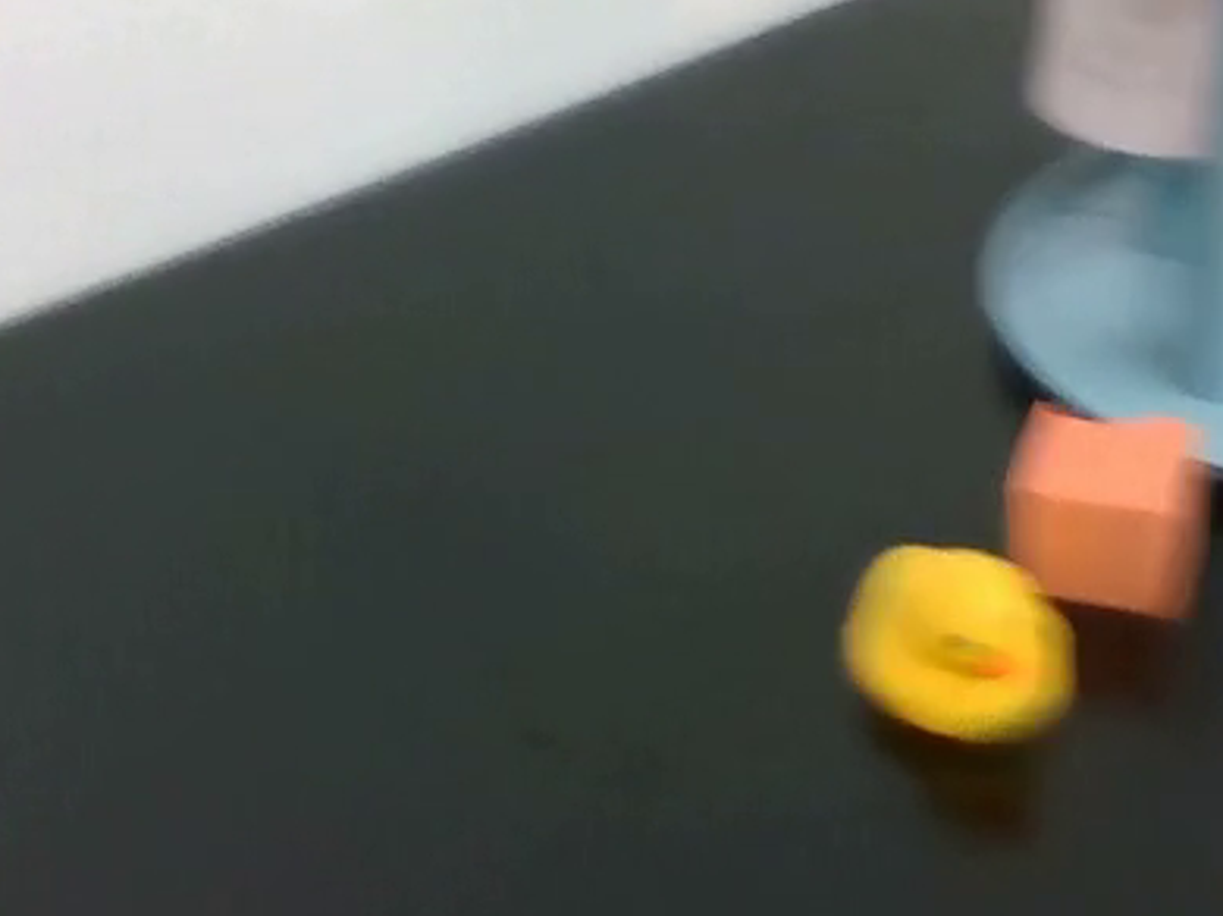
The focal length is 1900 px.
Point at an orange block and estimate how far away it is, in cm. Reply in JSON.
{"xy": [1105, 497], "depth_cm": 47.7}
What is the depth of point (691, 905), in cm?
43.1
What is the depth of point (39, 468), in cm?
57.7
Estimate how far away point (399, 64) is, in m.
0.70
